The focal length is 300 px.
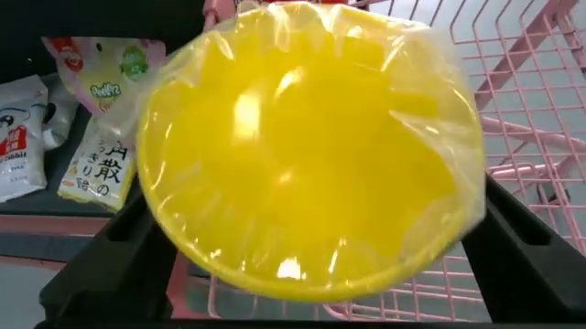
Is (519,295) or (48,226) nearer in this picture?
(519,295)

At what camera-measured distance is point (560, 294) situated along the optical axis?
64mm

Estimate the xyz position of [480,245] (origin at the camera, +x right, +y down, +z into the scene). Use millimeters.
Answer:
(57, 25, 91)

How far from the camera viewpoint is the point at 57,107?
0.54 m

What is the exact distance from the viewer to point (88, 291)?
0.06m

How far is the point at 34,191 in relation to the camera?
0.50 metres

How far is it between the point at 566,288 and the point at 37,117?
0.67 m

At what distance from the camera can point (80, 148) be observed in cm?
47.7

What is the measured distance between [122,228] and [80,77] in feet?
1.08

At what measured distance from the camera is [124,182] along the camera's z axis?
44.1cm

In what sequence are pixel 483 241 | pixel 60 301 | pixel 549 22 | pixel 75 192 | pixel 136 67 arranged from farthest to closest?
pixel 75 192 → pixel 549 22 → pixel 136 67 → pixel 483 241 → pixel 60 301

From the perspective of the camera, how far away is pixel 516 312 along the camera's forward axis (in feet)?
0.25

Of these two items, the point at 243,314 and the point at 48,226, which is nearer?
the point at 48,226

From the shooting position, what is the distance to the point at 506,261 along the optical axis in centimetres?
7.9

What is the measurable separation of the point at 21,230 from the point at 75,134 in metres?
0.19

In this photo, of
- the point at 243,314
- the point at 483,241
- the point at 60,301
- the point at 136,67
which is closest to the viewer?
the point at 60,301

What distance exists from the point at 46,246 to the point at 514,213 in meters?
1.25

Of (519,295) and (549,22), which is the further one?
(549,22)

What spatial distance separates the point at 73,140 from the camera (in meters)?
0.53

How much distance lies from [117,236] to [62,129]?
1.905 ft

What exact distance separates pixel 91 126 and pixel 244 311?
621 mm

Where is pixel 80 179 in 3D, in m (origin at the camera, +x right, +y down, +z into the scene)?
(-0.320, 0.022, 0.454)

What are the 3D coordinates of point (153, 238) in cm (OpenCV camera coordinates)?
(-3.8, 2.0, 8.2)
